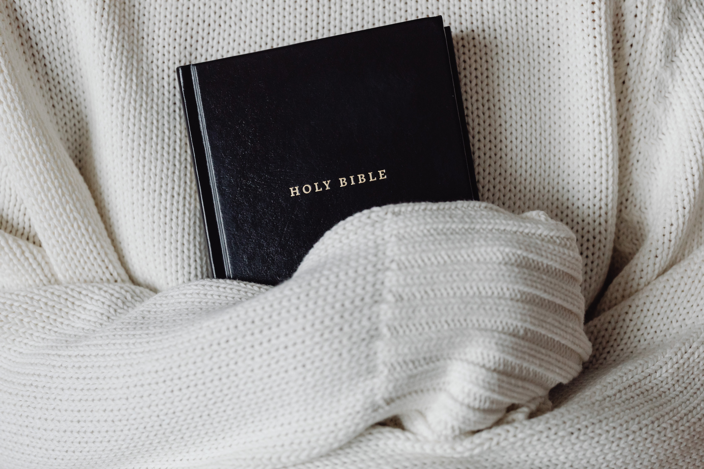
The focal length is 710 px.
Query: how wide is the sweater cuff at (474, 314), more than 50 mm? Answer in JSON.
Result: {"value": true}
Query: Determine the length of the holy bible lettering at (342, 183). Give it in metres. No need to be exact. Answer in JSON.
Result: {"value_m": 0.05}
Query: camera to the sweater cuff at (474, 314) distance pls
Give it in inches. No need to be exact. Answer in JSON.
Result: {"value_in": 13}
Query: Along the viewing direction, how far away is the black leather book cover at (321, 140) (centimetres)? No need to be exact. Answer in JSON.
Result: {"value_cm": 39}
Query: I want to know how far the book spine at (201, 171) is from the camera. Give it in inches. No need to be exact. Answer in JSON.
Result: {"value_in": 16}
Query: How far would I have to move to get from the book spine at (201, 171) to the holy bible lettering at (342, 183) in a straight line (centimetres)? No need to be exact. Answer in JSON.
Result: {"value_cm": 8}
